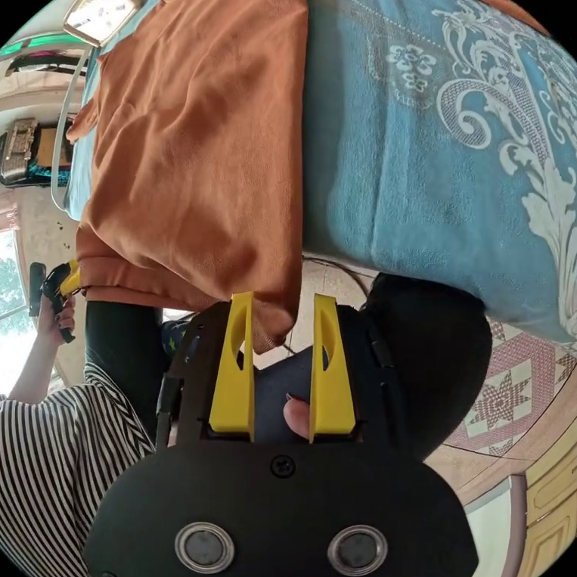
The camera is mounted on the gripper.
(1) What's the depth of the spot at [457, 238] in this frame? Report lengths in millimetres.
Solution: 108 mm
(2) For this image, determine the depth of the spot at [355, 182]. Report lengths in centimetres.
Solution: 13.2 cm
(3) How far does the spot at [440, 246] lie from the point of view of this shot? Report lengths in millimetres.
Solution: 115 mm
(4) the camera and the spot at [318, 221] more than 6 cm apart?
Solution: Yes
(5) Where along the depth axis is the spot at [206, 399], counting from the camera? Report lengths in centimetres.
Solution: 6.3 cm
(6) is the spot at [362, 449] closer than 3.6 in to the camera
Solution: Yes
